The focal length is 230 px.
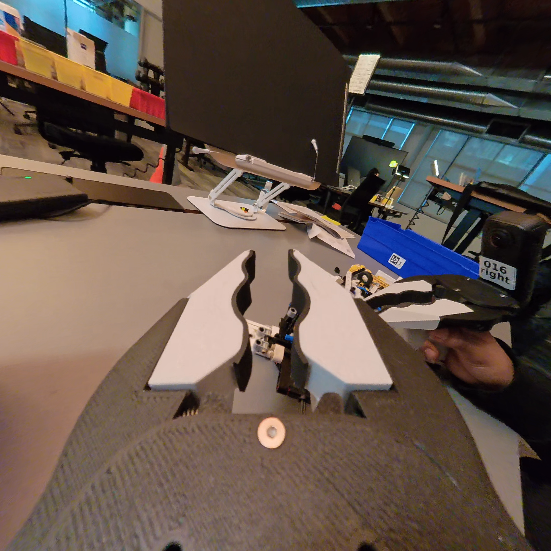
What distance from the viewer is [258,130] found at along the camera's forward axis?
431 millimetres

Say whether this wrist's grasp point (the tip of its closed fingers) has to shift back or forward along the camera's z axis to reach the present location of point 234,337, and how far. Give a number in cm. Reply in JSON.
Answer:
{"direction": "back", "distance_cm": 7.6}

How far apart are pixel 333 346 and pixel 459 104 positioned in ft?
21.005

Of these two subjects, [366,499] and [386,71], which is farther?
[386,71]

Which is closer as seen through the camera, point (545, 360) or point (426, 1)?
point (545, 360)

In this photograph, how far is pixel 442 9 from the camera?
125.42 inches

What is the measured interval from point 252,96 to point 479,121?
7036 millimetres

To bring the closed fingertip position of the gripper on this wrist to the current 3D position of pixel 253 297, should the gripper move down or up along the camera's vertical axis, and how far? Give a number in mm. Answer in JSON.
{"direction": "down", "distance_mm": 44}

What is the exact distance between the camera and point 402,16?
3551 millimetres

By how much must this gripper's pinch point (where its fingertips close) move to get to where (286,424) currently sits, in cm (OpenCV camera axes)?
(0.2, 4.8, -10.1)

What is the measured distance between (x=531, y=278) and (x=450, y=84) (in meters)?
6.214

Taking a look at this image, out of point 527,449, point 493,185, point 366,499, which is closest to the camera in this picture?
point 366,499

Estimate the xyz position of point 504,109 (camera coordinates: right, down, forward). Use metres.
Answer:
(3.953, -2.864, 3.987)

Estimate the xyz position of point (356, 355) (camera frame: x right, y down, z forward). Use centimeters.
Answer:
(2.5, 2.5, 7.2)

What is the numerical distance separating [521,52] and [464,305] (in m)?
5.474

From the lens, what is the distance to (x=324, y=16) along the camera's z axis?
4.092 meters

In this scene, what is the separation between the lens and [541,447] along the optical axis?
0.253 metres

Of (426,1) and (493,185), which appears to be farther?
(426,1)

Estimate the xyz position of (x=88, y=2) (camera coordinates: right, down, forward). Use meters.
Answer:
(-3.500, -5.106, 4.327)

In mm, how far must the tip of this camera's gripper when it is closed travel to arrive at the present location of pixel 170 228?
305

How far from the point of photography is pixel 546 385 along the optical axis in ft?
0.851

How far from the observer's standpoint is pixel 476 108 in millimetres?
4258

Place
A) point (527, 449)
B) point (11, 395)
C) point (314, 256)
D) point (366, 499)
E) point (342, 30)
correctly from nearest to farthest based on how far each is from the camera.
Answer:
1. point (366, 499)
2. point (11, 395)
3. point (527, 449)
4. point (314, 256)
5. point (342, 30)

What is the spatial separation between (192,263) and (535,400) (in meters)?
0.439

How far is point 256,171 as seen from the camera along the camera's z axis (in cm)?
44.1

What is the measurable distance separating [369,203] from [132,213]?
3795 mm

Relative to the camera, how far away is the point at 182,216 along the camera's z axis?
0.452 metres
